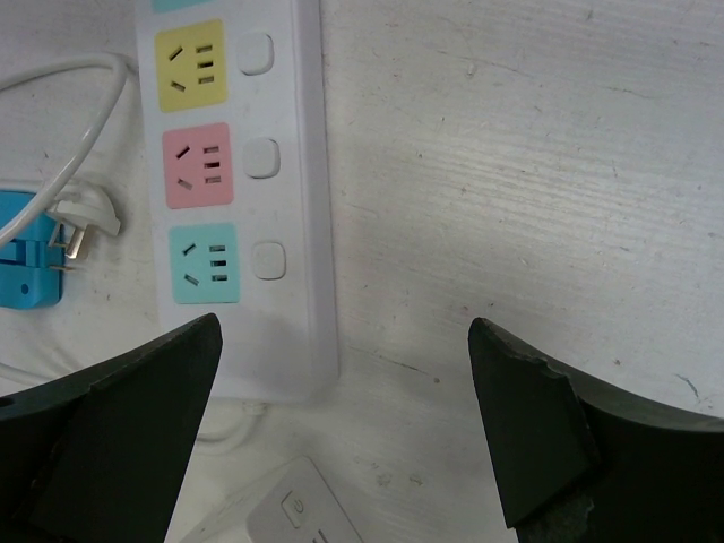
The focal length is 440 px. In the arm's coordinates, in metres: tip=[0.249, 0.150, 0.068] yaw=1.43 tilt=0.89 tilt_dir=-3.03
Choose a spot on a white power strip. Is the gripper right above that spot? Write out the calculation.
White power strip: pixel (290, 506)
Where the gripper would land: (384, 310)
Offset right in the image ≈ -0.032 m
Offset up in the image ≈ -0.081 m
Image right, in the arm's axes = (cos(yaw), sin(yaw)) = (cos(1.43), sin(1.43)) = (0.140, 0.990)
Image up, in the arm's axes = (-sin(yaw), cos(yaw)) = (-0.990, 0.140)
Move = offset right × image right + offset up × image up = -0.032 × (0.140, 0.990) + (-0.081) × (-0.990, 0.140) = (0.076, -0.043) m
New position = tip + move = (0.249, 0.150) + (0.076, -0.043) = (0.325, 0.107) m
Distance to move = √(0.076² + (-0.043)²) = 0.087 m
Lined up (within 0.02 m)? 0.087 ≥ 0.02, so no
